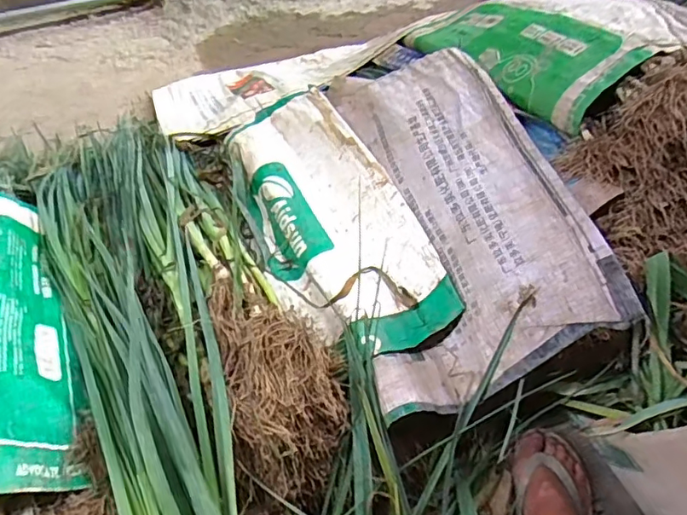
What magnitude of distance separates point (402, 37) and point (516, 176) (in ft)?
1.88

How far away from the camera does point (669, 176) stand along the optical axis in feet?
2.02

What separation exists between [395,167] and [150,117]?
0.83 m

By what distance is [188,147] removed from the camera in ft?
3.42

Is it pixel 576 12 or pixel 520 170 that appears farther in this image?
pixel 576 12

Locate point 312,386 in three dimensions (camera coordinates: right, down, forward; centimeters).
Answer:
(-3.5, 14.3, 59.6)

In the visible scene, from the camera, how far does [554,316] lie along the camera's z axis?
598 mm

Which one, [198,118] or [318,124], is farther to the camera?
[198,118]

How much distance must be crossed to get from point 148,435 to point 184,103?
3.299 feet

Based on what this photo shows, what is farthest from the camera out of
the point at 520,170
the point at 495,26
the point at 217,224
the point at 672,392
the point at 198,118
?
the point at 198,118

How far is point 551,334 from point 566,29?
0.45 metres

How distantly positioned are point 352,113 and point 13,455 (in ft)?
2.23

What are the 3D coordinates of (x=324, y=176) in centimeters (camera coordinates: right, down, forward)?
(-3.2, -13.6, 89.6)

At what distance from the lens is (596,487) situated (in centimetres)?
75.0

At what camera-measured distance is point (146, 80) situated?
4.826 ft

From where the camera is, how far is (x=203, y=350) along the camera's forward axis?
639 mm

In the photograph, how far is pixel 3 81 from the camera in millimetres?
1496

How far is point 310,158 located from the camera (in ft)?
3.02

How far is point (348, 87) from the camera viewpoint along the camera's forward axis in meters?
0.95

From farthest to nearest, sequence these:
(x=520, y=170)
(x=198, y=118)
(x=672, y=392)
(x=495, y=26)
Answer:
(x=198, y=118) > (x=495, y=26) > (x=520, y=170) > (x=672, y=392)

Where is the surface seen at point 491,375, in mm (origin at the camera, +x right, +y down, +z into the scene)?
(175, 140, 635)

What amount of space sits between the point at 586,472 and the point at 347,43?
4.471 feet

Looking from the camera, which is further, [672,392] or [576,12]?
[576,12]
